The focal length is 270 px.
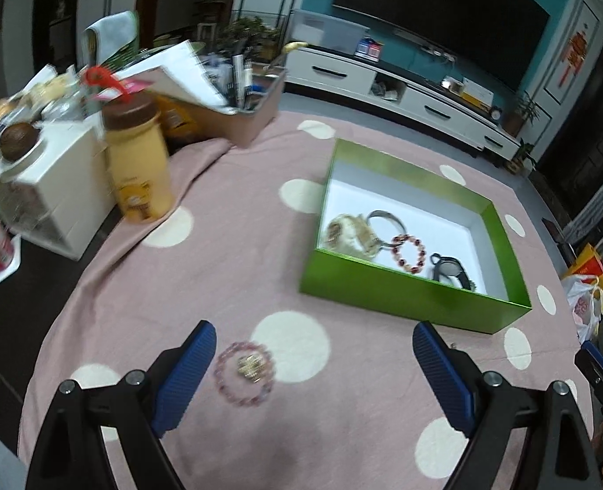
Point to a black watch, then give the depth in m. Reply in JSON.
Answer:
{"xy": [447, 271], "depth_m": 0.318}

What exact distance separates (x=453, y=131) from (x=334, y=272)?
2.081m

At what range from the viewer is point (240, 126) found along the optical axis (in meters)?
0.374

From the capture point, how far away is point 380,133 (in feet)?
1.768

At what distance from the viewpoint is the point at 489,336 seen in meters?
0.281

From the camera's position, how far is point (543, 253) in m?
0.454

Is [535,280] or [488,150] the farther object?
[488,150]

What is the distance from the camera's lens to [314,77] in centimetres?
156.2

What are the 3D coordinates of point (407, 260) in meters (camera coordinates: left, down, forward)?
(-0.135, 0.020, 0.328)

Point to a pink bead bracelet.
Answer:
(245,378)

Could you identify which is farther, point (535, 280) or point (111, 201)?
point (535, 280)

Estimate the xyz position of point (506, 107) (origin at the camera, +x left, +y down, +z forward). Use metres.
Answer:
(-1.814, -1.243, 1.660)

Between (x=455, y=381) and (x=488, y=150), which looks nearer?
(x=455, y=381)

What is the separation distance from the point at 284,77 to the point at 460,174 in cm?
44.7

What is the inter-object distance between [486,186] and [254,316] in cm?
63.2

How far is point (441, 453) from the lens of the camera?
181 millimetres

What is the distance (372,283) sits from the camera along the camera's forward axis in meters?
0.236

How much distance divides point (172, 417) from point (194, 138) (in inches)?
15.43

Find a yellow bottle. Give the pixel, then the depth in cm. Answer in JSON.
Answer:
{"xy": [137, 167], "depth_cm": 22.6}

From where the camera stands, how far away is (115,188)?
238mm

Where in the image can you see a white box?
[50, 194]

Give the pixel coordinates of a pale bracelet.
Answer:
(349,233)

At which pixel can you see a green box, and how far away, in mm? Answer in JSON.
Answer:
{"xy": [401, 290], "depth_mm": 237}
